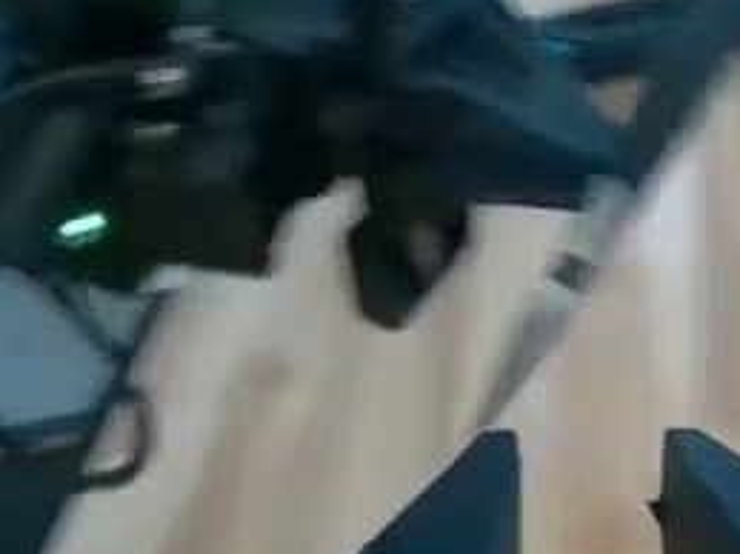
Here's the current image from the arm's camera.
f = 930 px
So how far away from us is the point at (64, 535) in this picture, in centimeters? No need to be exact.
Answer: 45 cm
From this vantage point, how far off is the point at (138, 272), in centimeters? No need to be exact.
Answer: 30 cm
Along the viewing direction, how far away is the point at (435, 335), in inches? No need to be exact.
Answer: 17 in
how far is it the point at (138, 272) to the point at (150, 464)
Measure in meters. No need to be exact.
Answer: 0.18 m
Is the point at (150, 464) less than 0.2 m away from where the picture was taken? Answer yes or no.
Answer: no
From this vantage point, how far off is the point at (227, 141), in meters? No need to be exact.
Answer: 0.26 m
